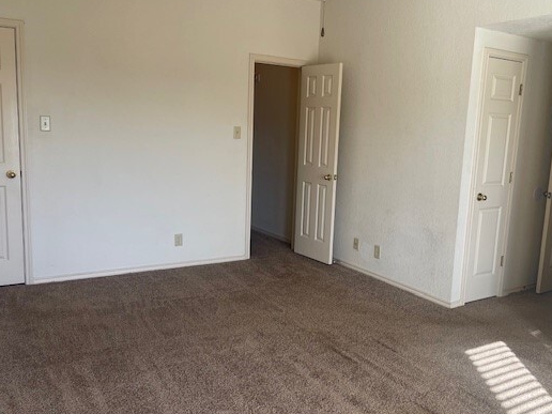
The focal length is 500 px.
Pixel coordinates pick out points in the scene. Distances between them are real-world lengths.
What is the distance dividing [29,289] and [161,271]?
1.08 m

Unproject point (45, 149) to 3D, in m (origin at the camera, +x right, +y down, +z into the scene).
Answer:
(-1.84, -0.46, 4.09)

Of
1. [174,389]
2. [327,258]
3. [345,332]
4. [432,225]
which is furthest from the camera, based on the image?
[327,258]

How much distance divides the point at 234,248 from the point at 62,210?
5.44ft

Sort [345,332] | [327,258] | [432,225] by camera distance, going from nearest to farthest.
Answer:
[345,332] < [432,225] < [327,258]

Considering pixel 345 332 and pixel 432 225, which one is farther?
pixel 432 225

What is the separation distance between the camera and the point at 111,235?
446 cm

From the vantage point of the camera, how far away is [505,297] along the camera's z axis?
13.8ft

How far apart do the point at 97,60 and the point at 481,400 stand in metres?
3.73

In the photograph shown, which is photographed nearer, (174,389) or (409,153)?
(174,389)

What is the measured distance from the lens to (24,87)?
3951 millimetres

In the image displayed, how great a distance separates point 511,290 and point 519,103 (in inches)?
64.5

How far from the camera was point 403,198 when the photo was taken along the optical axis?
4253 mm

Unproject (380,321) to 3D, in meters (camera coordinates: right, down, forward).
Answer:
(0.76, 0.84, 3.61)

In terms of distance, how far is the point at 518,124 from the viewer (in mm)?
3985

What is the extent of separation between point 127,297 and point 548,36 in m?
3.86

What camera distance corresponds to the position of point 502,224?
4.12 meters

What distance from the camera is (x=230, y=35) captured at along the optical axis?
4.71 metres

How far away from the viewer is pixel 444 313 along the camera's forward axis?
3.78 meters

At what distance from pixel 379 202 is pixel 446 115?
1037mm

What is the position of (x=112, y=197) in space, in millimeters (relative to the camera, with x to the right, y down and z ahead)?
(-1410, -83, 4400)

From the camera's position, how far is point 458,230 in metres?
3.83
